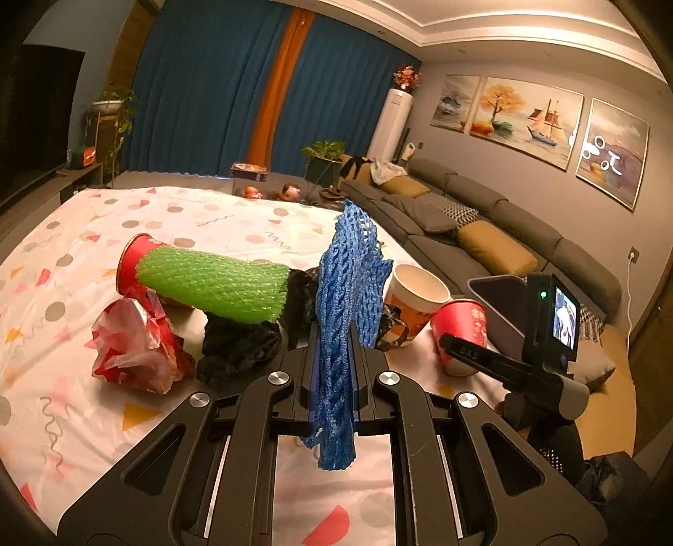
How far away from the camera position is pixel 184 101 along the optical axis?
214.5cm

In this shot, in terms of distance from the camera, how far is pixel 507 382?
0.504ft

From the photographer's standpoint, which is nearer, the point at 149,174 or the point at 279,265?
the point at 279,265

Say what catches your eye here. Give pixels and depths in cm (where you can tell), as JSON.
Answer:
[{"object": "blue foam net", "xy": [349, 294]}, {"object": "white patterned cloth", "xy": [189, 219], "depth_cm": 39.6}, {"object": "crumpled red-white plastic bag", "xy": [134, 340], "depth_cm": 11.9}, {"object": "black plastic bag", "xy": [239, 345], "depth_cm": 14.0}, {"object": "green foam net", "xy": [214, 286]}]

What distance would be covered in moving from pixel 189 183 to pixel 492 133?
3226 mm

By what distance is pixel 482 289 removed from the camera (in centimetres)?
45.3

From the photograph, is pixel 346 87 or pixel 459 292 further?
pixel 346 87

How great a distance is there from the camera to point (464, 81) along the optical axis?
2.155 m

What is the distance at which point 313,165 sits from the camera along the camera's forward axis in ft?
4.364

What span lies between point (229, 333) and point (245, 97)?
10.522ft

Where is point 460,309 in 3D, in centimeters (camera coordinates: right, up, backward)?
(16.2, -5.4, -29.7)

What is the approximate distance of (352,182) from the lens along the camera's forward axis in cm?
257.7

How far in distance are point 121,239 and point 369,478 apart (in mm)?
421

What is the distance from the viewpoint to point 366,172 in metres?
2.733

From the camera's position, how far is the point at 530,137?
1.579 meters

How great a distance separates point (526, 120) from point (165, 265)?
8.985ft

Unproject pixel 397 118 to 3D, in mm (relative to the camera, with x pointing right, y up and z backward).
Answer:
(827, 1944, -2875)

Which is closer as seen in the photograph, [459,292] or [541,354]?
[541,354]
